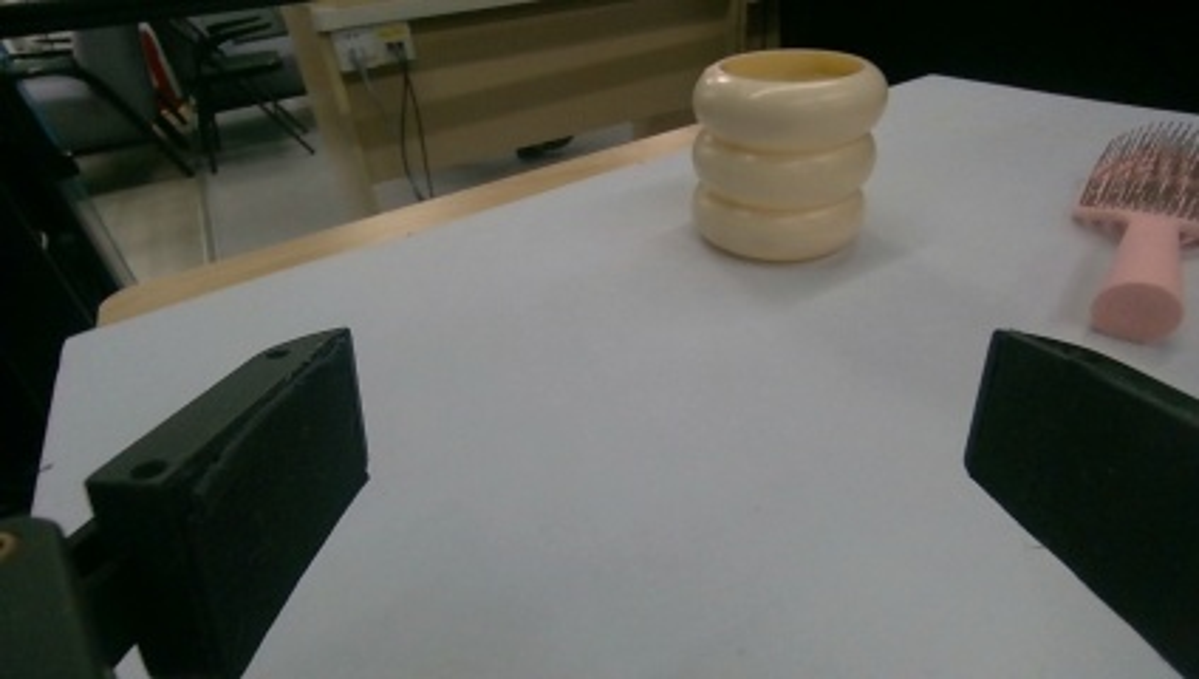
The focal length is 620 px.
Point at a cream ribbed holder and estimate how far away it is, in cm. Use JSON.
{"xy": [787, 106], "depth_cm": 30.5}
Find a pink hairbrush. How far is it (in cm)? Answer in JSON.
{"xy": [1138, 205], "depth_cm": 34.4}
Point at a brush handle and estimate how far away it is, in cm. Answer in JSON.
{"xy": [1138, 301], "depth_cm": 26.6}
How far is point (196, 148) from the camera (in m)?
3.10
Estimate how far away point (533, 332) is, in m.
0.32
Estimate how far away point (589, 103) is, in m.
1.66
